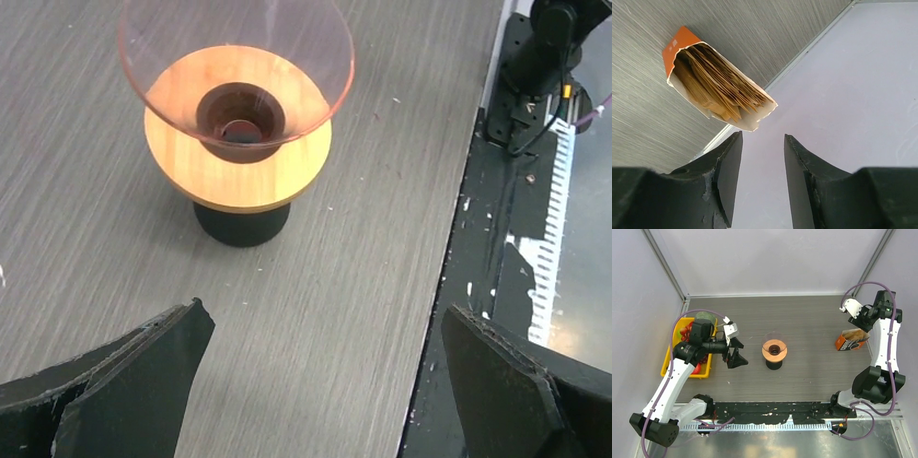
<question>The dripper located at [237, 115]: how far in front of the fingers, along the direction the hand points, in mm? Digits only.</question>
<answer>189</answer>
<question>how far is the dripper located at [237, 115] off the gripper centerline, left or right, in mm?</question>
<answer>62 to the left</answer>
